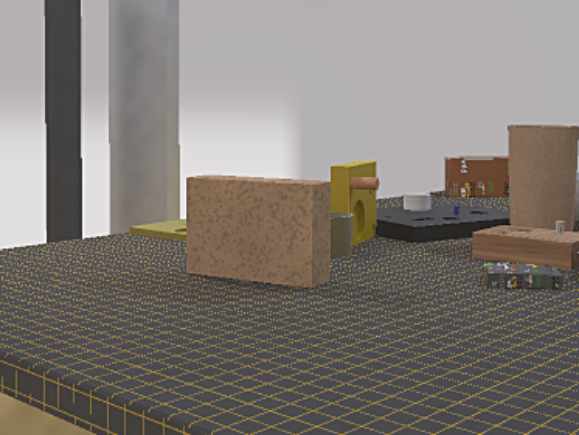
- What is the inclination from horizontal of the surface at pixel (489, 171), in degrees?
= 90
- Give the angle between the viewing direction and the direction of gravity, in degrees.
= 82
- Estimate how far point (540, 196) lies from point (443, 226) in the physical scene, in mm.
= 132
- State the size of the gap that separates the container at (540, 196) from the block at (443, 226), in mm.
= 48
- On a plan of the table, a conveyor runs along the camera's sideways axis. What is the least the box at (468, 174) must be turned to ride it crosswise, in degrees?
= 88
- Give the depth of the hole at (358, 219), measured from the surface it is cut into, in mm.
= 7
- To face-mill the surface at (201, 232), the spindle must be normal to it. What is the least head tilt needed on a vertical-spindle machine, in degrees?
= 90
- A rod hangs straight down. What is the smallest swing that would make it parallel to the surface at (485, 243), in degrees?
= 1
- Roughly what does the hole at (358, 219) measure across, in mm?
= 50
